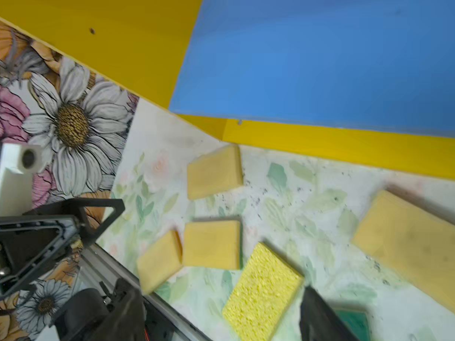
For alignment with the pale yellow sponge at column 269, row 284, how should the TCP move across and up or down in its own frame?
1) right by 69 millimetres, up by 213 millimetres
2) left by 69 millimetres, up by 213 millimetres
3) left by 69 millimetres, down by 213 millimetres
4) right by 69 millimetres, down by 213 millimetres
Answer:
4
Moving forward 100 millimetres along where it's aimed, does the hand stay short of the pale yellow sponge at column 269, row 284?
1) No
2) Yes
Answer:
2
